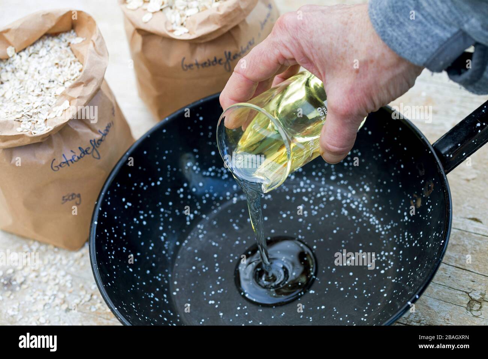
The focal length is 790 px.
Please determine how far apart point [8, 150] and the glass measuring cup at [273, 131] are. Use cm. Spell it out. Answer: nineteen centimetres
Measure point [411, 142] to point [88, 90], straight line. Use cm. Spell it out. Answer: twenty-three centimetres
So which is further, point [208, 223] or the glass measuring cup at [273, 131]? Answer: point [208, 223]
Is point [8, 150] at less than 85 centimetres from the camera? Answer: yes
I'd like the distance from the camera to point [88, 90]. Use cm. Spell it out. Answer: fifty-six centimetres
